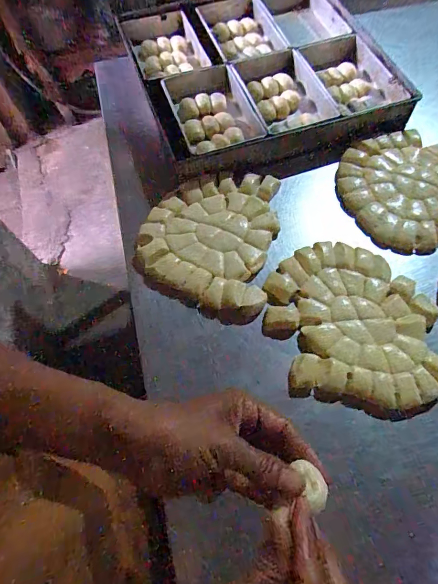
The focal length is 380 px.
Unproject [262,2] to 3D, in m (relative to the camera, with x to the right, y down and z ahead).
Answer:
(0.105, -0.695, 0.851)

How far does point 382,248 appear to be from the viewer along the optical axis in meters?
0.56

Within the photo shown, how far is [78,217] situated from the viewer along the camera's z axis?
5.618 feet

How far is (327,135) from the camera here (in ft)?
2.10

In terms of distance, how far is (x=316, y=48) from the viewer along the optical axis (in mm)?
718

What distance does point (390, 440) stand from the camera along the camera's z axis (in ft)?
1.51

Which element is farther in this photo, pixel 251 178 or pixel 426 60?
pixel 426 60

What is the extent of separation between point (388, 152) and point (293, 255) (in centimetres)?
26.4

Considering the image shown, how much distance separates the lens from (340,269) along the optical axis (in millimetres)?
537

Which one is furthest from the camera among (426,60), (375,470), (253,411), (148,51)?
(426,60)

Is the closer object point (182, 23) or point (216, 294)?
point (216, 294)

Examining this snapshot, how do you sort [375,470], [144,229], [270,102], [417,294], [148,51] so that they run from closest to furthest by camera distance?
[375,470] < [417,294] < [144,229] < [270,102] < [148,51]

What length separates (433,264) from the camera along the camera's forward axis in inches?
21.35

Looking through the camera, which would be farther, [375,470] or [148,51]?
[148,51]

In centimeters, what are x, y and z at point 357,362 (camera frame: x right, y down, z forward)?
(17.6, 9.0, 48.3)

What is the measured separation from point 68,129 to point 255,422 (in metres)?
1.84

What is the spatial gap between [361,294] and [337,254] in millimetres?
68

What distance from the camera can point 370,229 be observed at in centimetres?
57.4

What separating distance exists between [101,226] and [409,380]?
4.950 ft

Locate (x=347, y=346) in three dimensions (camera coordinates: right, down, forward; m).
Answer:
(0.168, 0.071, 0.493)

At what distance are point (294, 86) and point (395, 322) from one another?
0.49m

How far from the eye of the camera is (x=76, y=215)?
5.629 feet

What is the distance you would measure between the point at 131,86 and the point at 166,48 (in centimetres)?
11.5
